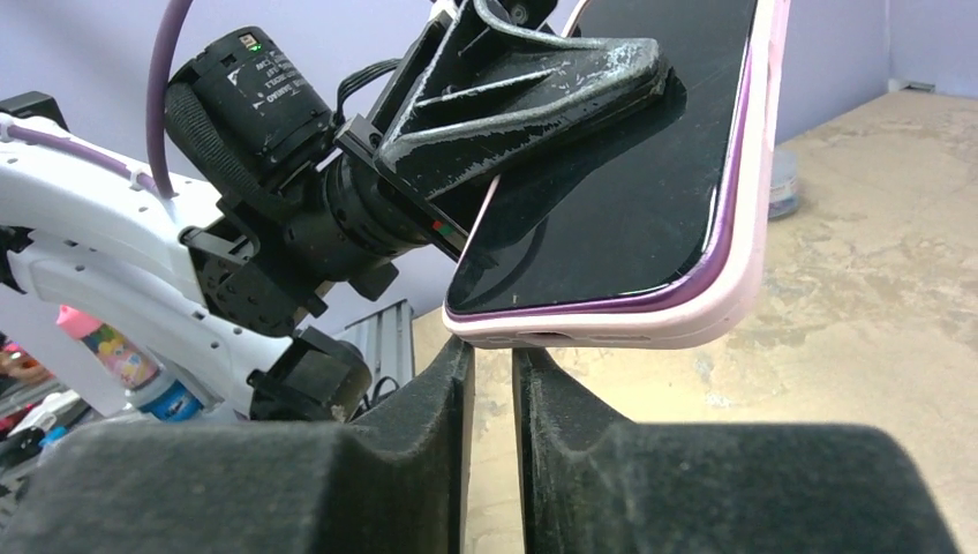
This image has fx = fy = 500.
Input: How far left/right must the TCP travel to sit in line with the pink case at [722, 302]? No need to be exact.
Output: I'd say 4cm right.
